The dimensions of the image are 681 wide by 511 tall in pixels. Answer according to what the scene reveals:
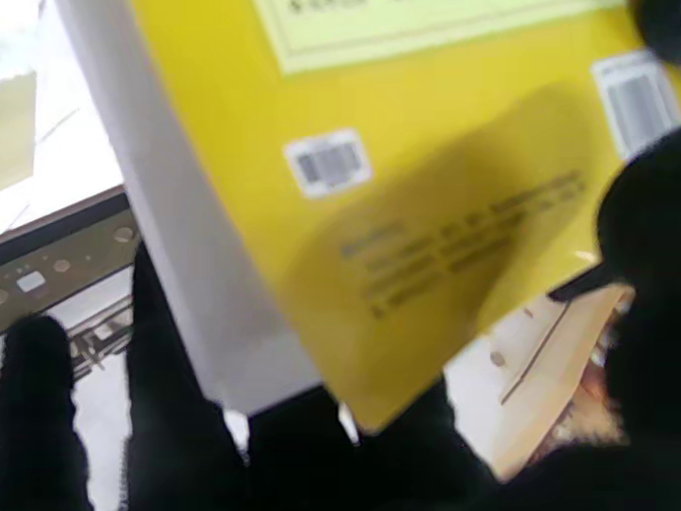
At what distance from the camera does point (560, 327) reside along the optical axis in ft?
2.45

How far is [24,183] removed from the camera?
357 mm

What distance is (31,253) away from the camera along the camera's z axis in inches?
16.84

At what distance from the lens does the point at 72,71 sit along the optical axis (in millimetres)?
316

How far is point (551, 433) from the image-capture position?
2.023 ft

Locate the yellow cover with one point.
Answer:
(452, 129)

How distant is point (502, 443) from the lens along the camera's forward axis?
0.59 m

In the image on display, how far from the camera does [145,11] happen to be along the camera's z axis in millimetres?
82

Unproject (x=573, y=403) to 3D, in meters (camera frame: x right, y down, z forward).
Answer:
(0.255, 0.169, 0.654)

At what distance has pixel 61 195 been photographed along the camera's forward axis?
40.1cm
